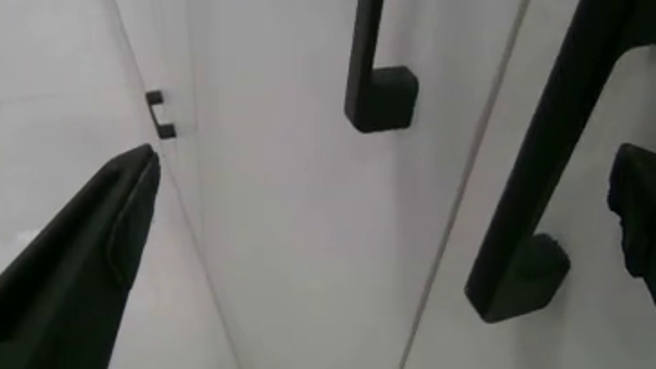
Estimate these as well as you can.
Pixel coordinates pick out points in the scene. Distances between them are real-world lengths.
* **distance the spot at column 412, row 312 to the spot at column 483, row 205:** 68 mm
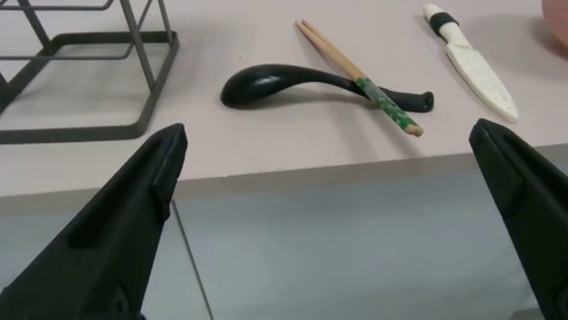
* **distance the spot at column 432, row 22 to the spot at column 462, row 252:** 243 mm
